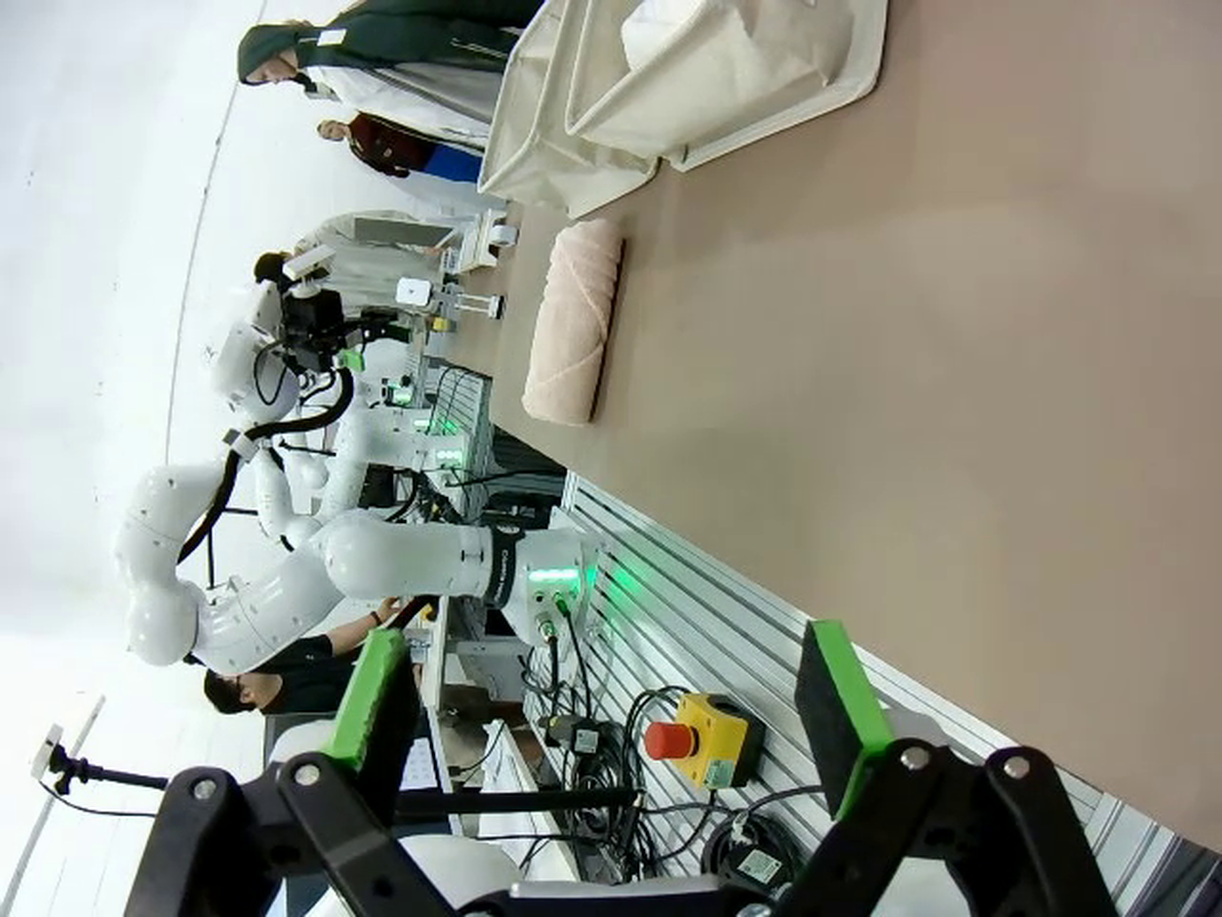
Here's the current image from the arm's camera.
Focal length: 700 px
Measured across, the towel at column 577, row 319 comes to 77 millimetres.
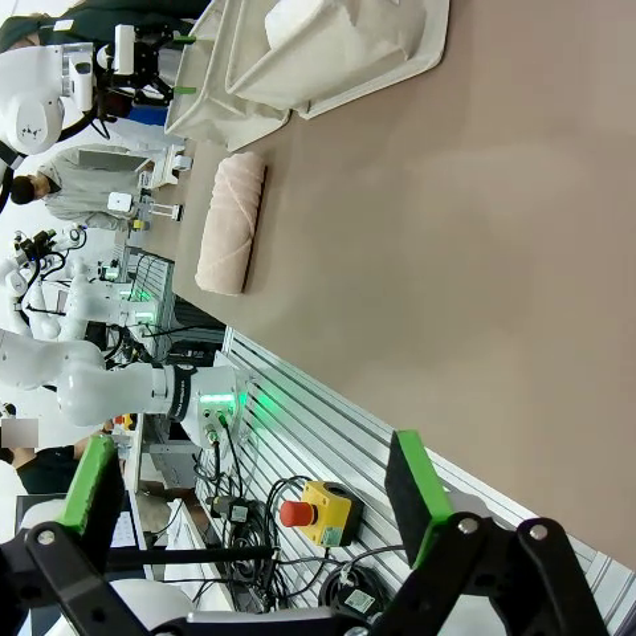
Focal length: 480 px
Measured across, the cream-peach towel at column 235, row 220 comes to 75 millimetres.
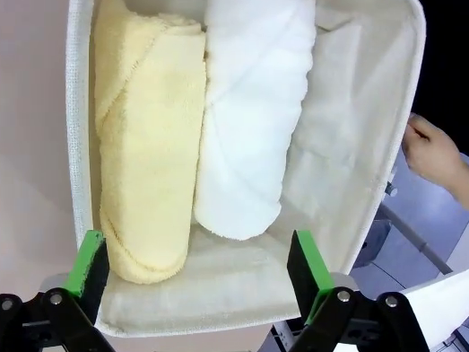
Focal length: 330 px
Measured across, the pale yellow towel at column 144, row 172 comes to 72 millimetres.
